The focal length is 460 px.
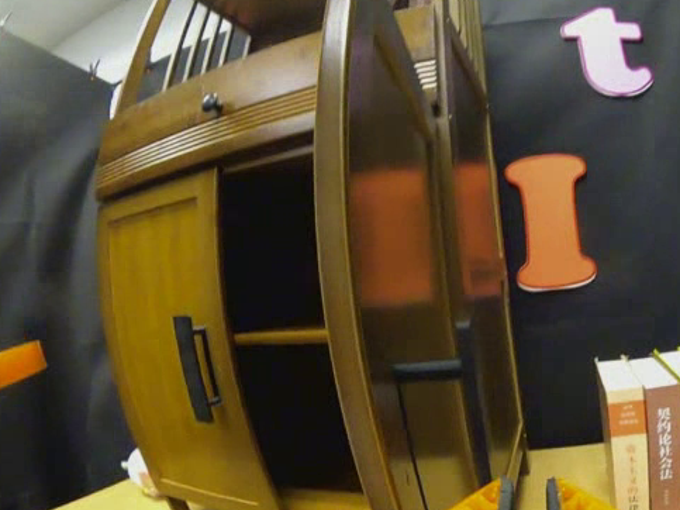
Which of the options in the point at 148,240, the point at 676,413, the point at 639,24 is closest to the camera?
the point at 676,413

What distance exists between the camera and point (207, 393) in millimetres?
548

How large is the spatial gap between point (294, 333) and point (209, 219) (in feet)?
0.628

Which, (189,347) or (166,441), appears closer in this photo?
(189,347)

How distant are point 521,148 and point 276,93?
0.625 metres

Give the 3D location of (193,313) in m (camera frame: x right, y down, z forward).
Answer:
(-0.199, 0.081, 0.569)

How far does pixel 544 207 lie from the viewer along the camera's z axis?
0.882 metres

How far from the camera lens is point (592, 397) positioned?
823 millimetres

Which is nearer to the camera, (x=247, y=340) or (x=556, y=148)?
(x=247, y=340)

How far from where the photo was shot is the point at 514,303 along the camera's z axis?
0.915 meters

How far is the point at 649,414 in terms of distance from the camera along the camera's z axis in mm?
361

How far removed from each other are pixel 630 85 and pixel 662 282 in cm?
53.2

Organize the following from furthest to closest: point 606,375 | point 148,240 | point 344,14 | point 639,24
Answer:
point 639,24, point 148,240, point 606,375, point 344,14

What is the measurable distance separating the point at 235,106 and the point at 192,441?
51.0cm

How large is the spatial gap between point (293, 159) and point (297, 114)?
6.3 centimetres

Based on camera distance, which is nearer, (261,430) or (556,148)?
(261,430)

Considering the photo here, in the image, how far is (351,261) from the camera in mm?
156

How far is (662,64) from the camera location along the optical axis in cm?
76.3

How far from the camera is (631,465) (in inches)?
14.79

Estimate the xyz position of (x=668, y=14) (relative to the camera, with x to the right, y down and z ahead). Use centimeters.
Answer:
(73.2, -72.4, 75.3)

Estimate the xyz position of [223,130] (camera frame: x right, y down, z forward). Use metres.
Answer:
(-0.163, -0.175, 0.553)

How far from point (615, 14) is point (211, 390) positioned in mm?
1229

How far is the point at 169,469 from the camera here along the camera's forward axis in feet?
2.061
